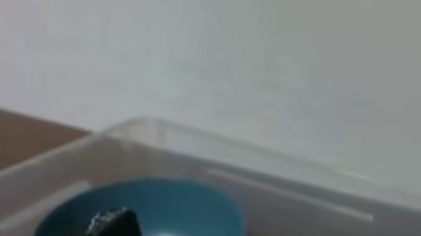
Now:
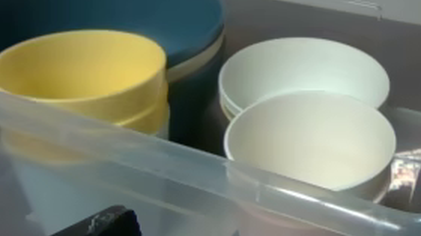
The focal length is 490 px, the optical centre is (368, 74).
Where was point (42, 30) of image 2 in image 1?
hidden
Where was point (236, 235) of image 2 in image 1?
out of view
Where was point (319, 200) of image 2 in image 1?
out of view
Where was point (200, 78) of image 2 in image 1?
out of view
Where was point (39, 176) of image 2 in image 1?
out of view
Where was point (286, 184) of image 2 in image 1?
out of view
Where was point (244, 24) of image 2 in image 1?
[256, 222]
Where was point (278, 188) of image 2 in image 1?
out of view
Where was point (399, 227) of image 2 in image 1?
out of view
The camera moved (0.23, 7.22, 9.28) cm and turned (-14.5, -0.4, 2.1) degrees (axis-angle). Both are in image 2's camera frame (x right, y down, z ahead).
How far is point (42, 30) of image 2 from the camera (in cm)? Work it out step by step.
Same point in image 1: hidden, so can't triangulate
Depth ~ 37.3 cm
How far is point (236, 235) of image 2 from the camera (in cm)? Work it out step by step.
Same point in image 1: out of view, so can't triangulate
Depth ~ 18.4 cm
